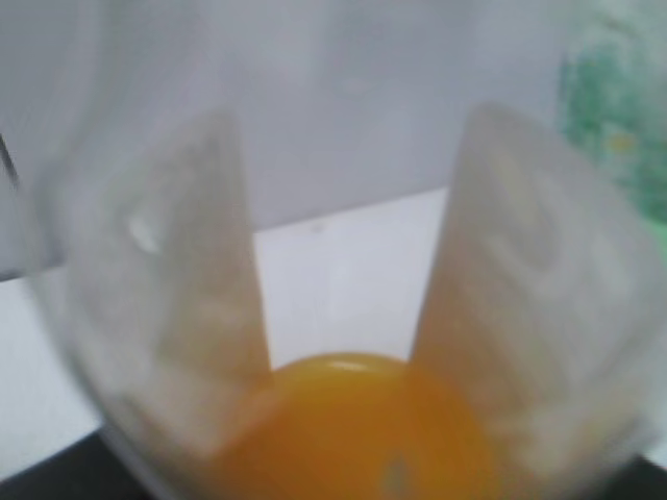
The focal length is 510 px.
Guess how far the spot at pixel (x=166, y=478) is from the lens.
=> 73 mm.
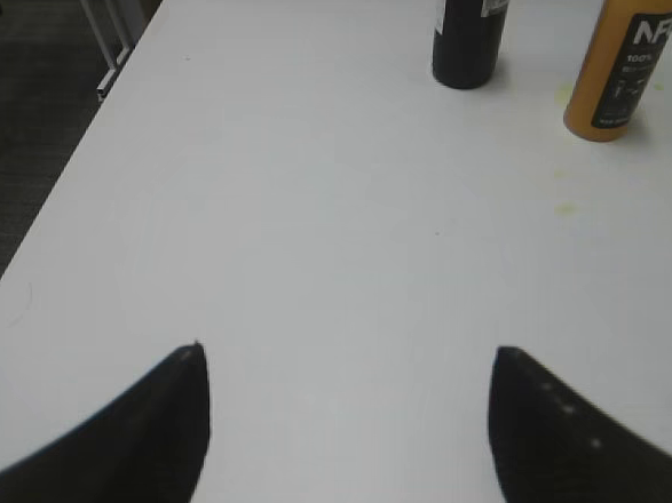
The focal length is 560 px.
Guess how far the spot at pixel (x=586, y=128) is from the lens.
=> 468 mm.
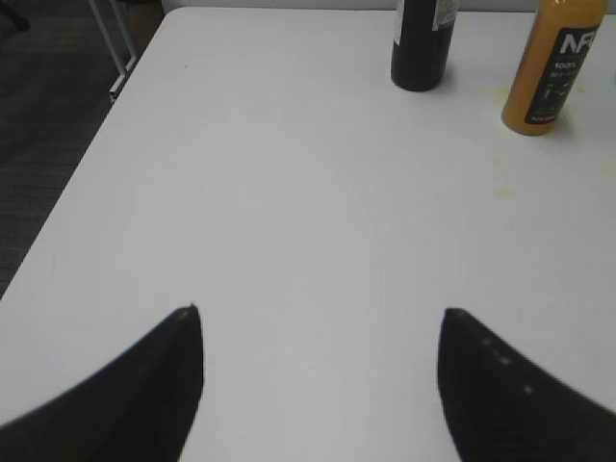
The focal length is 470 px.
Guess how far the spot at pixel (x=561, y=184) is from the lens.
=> 432 mm.
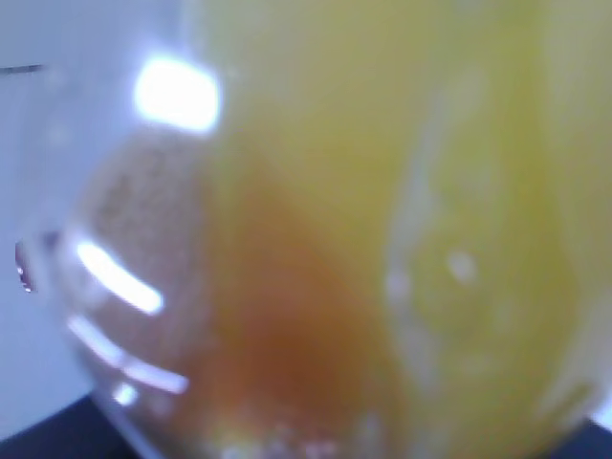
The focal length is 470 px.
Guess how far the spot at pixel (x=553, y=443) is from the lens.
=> 65 mm.
